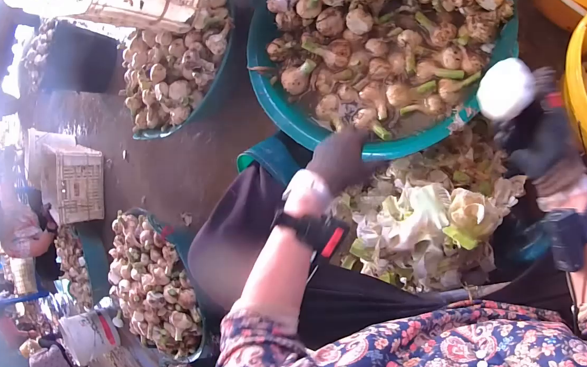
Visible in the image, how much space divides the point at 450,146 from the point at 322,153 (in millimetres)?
278

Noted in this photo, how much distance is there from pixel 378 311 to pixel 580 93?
45.6cm

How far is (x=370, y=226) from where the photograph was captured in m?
0.582

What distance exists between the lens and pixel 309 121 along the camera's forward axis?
66.4 centimetres

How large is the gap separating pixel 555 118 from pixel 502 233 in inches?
12.62

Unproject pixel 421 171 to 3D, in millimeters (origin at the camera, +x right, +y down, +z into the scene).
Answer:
(231, -21, 557)

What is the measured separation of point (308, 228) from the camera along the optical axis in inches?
15.35

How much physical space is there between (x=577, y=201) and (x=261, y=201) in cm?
45.6

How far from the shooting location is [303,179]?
40.3cm

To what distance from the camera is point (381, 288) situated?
50.0cm

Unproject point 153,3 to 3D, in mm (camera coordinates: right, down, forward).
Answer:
(-316, -348, 554)

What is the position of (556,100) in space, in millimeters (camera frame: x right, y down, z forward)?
(275, -86, 254)

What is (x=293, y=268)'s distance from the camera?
37.4cm

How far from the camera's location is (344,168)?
0.400 metres

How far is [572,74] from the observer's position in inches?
11.89

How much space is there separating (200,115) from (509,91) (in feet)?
3.083

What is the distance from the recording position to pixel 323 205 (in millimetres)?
392
